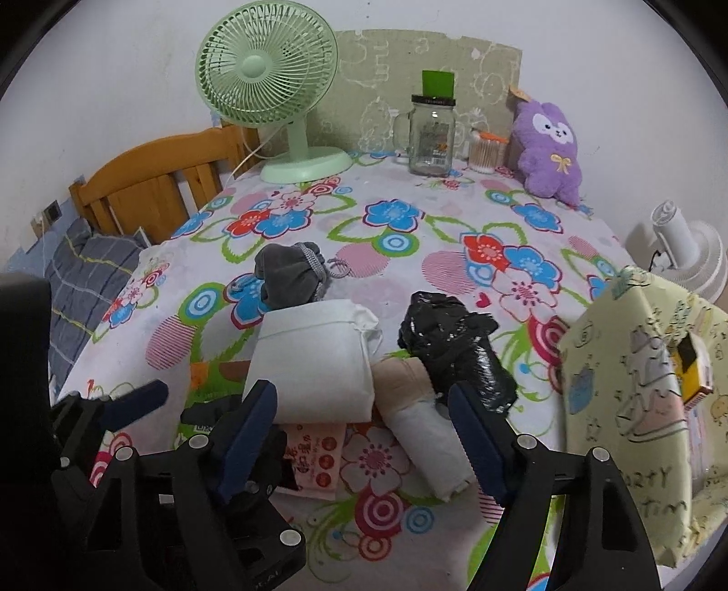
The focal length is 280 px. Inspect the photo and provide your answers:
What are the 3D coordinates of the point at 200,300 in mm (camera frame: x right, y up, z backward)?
(-157, 11, -242)

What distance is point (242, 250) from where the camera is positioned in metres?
0.294

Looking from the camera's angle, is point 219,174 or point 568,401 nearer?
point 568,401

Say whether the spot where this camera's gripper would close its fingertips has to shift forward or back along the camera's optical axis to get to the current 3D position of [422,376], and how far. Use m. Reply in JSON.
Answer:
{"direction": "forward", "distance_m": 0.031}

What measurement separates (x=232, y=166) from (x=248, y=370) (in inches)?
23.16

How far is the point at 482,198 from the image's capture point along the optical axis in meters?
0.365

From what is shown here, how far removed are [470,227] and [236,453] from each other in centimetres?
32.2

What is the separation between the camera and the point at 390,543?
0.112m

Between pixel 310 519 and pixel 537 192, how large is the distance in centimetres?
52.9

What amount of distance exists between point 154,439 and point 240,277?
17.5cm

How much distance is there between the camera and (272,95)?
0.283 metres

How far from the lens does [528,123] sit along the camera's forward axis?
35.3cm

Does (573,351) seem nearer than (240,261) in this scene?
Yes

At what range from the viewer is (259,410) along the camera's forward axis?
0.305 feet

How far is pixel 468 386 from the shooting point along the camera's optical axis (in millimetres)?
102

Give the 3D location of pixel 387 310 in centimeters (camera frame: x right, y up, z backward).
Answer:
(2.1, 0.1, -22.4)

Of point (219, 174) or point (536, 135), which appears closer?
point (536, 135)

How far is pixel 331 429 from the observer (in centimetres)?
15.0

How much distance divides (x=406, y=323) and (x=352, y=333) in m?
0.039

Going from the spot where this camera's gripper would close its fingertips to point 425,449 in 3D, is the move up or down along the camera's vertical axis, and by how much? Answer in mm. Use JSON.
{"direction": "down", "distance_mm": 36}

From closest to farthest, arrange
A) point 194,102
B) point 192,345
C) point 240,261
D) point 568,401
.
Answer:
point 568,401 → point 192,345 → point 240,261 → point 194,102

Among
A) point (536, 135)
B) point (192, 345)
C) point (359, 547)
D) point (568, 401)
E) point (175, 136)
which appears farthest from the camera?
point (175, 136)

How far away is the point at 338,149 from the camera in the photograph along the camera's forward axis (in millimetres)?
484

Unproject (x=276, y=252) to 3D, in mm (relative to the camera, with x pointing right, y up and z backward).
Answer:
(-65, 45, -204)

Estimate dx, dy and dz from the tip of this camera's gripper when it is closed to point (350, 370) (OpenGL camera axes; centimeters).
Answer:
(-0.7, 0.5, -2.0)

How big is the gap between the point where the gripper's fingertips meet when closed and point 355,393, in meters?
0.014

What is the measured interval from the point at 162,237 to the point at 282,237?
2.407 ft
